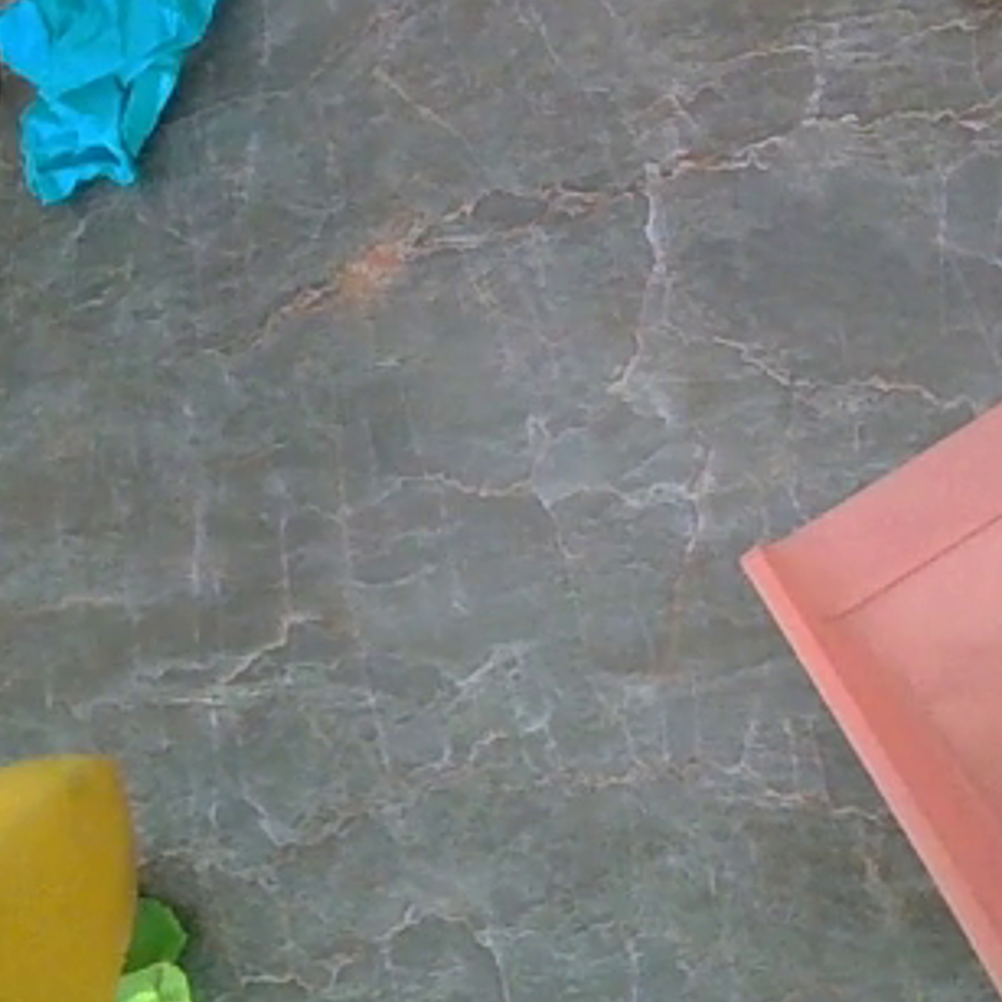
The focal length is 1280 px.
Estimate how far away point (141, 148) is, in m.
0.293
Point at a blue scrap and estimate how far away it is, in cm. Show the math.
Position in the image: (102, 40)
Opposite edges: (11, 70), (211, 21)
Size in pixels = √((211 − 11)² + (70 − 21)²) = 206 px
True size ≈ 4.5 cm
Depth = focal length × true size ÷ size in pixels = 1280 × 4.5 ÷ 206 = 28.0 cm
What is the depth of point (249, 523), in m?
0.259
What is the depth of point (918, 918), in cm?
19.9
